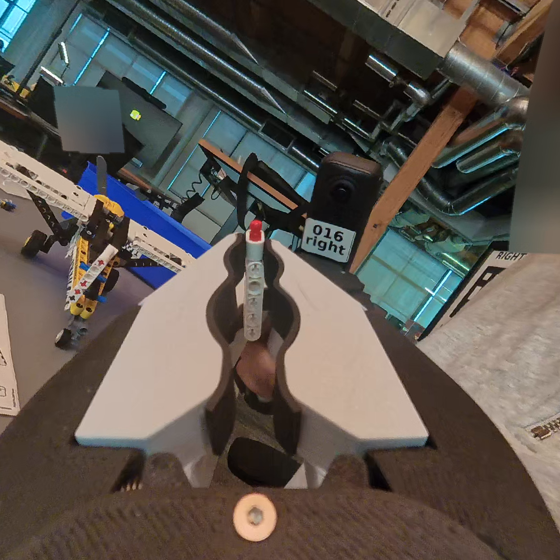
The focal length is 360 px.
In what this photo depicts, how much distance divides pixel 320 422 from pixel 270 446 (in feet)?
1.15

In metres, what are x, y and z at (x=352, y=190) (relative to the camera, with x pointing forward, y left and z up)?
(0.256, -0.050, 0.064)

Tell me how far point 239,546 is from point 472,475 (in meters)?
0.04

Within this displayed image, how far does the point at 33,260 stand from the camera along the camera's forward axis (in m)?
0.39

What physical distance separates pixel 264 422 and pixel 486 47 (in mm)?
3674

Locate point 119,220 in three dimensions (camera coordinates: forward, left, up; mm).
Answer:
(391, 180, 66)

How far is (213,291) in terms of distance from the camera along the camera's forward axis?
0.10 m

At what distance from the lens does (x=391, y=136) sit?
4.16 metres

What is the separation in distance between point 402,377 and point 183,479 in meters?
0.05

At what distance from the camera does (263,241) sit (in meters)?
0.13

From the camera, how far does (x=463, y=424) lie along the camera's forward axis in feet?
0.23

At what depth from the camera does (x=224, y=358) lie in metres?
0.08

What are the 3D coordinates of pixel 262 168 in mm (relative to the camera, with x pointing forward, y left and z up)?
(1822, 93, 569)

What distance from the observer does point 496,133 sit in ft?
8.55

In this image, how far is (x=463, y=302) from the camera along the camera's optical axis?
88.2 centimetres

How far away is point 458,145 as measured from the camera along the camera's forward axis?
298.5 cm
